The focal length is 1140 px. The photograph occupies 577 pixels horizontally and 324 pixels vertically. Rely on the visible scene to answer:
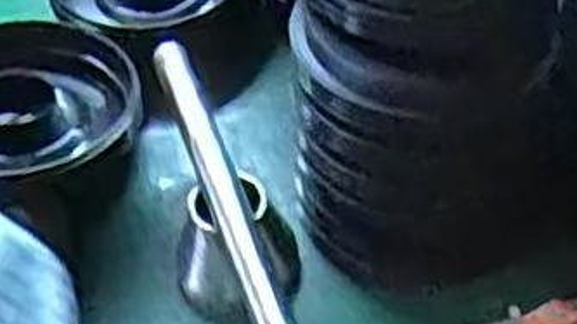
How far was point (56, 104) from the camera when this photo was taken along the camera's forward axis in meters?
0.578

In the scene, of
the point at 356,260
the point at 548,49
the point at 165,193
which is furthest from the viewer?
the point at 165,193

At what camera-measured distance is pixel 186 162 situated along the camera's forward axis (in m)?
0.626

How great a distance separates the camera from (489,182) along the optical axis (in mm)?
543

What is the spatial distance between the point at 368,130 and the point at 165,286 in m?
0.141

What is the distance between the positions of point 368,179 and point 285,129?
0.349 feet

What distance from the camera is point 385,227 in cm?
55.8

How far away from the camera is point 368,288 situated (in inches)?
22.65

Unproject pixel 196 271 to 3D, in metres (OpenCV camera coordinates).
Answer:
(-0.047, 0.055, 0.581)

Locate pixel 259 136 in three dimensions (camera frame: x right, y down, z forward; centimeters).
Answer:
(-1.7, -1.5, 64.0)

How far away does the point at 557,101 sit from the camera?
52.0 cm

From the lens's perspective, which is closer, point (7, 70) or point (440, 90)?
point (440, 90)

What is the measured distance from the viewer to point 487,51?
19.84 inches

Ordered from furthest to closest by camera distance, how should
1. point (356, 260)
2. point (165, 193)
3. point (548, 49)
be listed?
point (165, 193), point (356, 260), point (548, 49)

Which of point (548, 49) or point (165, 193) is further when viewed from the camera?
point (165, 193)

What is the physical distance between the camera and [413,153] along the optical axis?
1.750 feet

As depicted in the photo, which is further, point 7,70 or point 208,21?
point 208,21

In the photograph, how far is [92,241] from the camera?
63.7cm

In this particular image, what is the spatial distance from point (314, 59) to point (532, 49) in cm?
10.3

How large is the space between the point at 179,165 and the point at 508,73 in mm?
202

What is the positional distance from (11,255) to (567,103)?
0.307m

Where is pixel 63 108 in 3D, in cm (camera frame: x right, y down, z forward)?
(-11.6, -2.8, 58.6)

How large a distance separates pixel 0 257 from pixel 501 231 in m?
0.319
